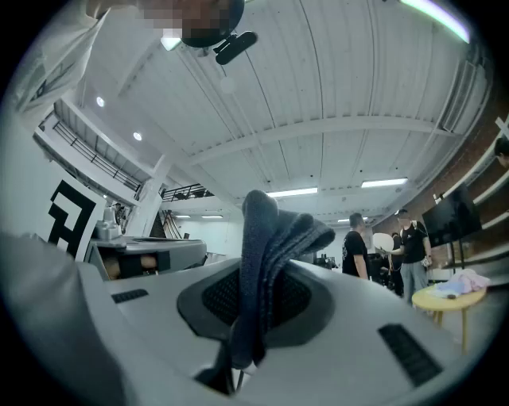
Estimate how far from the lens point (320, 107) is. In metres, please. 1.2 metres.
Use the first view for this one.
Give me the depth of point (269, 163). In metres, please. 2.4 metres.
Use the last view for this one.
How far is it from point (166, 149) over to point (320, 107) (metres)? 2.6 metres.
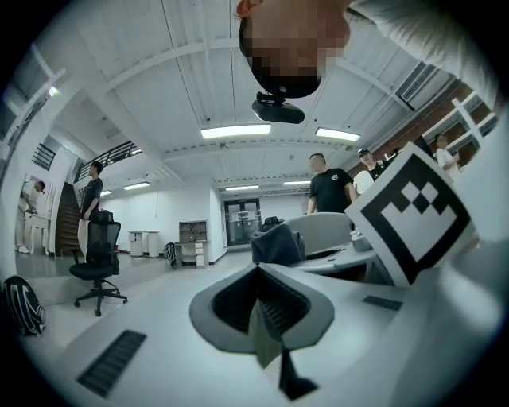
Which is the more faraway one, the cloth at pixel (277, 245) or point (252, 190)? Point (252, 190).
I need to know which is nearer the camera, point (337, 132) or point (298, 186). Point (337, 132).
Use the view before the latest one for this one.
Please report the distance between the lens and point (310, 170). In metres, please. 2.4 metres.
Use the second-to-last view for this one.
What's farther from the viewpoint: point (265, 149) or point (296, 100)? Point (265, 149).
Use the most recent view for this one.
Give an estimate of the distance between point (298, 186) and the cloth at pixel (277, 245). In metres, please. 5.0 metres.
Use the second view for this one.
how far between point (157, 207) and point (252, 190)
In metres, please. 3.4 metres.
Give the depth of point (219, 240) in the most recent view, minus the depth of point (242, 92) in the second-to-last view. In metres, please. 2.7 metres.
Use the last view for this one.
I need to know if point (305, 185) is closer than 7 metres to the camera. Yes.
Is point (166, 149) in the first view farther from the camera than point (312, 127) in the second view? No.
